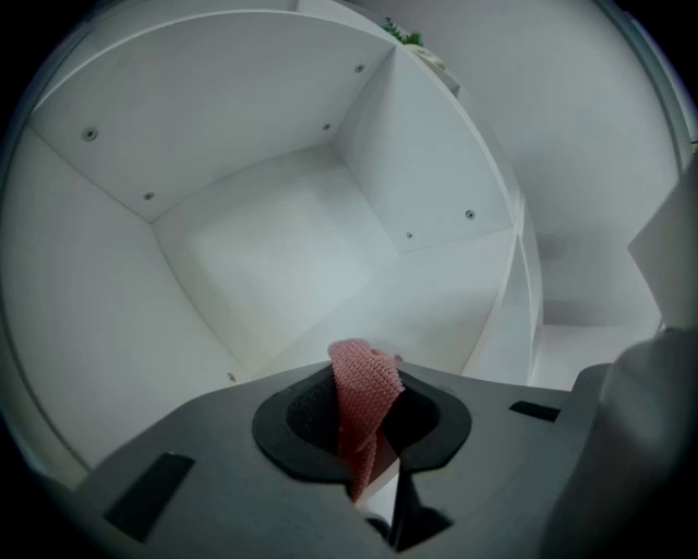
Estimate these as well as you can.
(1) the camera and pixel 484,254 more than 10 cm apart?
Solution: yep
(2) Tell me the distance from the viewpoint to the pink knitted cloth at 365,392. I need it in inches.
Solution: It's roughly 2.9 in from the lens.
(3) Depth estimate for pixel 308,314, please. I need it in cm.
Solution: The depth is 27.6 cm.
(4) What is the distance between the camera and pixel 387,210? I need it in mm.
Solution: Close to 322 mm.
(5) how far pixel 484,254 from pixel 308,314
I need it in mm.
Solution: It's about 277 mm.
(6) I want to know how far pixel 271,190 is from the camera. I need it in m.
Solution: The camera is 0.250 m from pixel 271,190.
